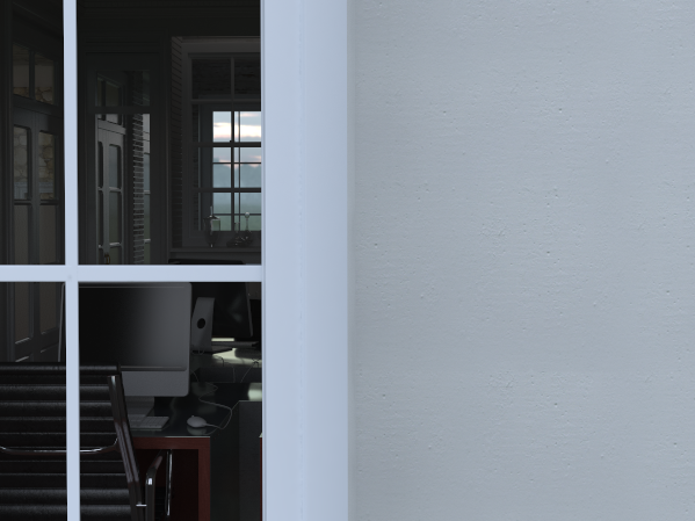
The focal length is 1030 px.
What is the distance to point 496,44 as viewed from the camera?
1.50 metres

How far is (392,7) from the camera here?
1.50 meters

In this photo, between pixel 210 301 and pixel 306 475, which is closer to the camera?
pixel 306 475

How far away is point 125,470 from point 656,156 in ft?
7.38

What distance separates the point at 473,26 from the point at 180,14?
5758 mm

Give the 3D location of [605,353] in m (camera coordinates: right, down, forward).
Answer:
(0.38, 0.14, 1.51)

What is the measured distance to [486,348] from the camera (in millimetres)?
1522

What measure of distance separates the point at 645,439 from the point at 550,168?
1.38ft

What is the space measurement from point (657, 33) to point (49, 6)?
18.5ft

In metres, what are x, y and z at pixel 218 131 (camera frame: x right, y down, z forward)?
(-0.93, -0.93, 7.38)

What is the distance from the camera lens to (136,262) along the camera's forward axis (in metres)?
8.66

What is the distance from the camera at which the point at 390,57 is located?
1505mm

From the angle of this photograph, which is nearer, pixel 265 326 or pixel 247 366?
pixel 265 326

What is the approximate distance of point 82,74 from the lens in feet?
23.1

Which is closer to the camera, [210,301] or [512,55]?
[512,55]

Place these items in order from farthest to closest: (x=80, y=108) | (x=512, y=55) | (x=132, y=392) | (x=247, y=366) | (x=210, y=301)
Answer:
(x=80, y=108) → (x=210, y=301) → (x=247, y=366) → (x=132, y=392) → (x=512, y=55)

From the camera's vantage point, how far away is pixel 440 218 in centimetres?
151

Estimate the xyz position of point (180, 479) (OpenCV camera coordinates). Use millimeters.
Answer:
(-718, 941, 4459)

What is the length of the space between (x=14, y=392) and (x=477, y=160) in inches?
84.5

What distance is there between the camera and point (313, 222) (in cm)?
139

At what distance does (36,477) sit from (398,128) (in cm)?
225

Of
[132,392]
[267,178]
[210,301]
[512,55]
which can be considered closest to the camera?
[267,178]

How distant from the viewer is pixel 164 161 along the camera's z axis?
7037mm
